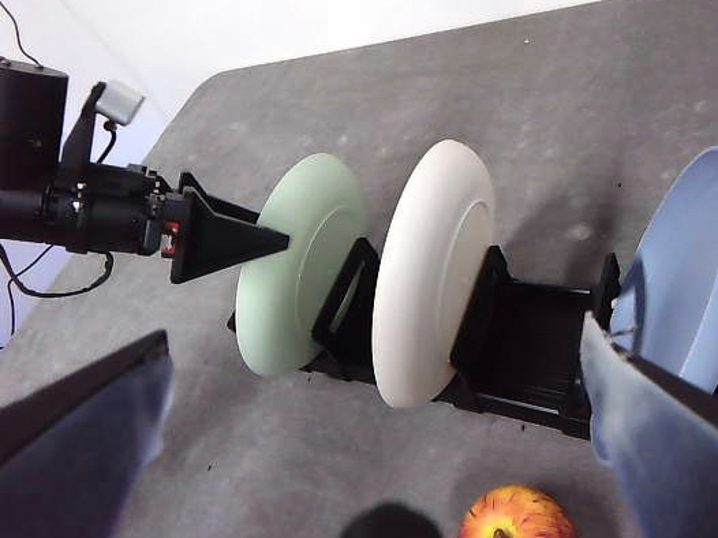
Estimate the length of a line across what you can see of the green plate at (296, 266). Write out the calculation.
Real span ≈ 18.6 cm
Edges: (255, 373), (335, 157)
Span in the image = √((335 − 255)² + (373 − 157)²) = 230 px
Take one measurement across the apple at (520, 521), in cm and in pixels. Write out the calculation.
Real span ≈ 6.6 cm
Edges: (462, 521), (571, 521)
Span in the image = 571 − 462 = 109 px
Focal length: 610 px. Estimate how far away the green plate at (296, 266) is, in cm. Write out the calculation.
Depth = focal length × real span ÷ span in the image = 610 × 18.6 ÷ 230 = 49.3 cm
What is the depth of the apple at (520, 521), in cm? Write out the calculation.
Depth = focal length × real span ÷ span in the image = 610 × 6.6 ÷ 109 = 36.9 cm
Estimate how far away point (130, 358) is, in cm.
11.1
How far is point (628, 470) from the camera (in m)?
0.114
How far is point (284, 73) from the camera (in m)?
1.023
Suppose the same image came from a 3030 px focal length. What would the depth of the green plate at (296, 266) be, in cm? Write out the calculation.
Depth = focal length × real span ÷ span in the image = 3030 × 18.6 ÷ 230 = 245.0 cm
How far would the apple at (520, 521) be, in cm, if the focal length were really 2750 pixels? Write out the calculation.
Depth = focal length × real span ÷ span in the image = 2750 × 6.6 ÷ 109 = 166.5 cm
